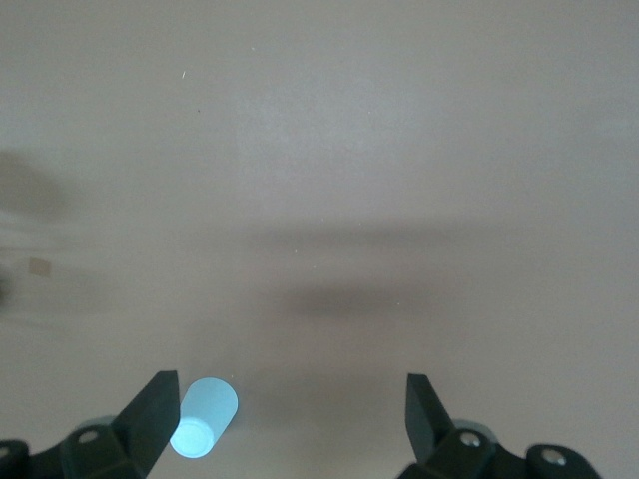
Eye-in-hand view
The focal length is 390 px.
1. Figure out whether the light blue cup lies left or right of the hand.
Left.
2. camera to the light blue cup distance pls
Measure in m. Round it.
0.50 m.
